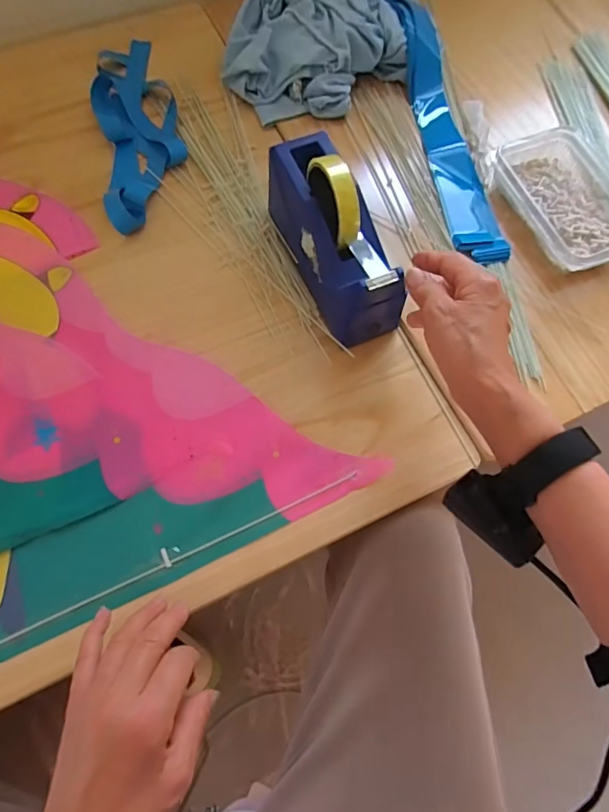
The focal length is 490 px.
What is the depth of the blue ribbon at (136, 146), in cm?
60.3
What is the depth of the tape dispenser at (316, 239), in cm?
49.6
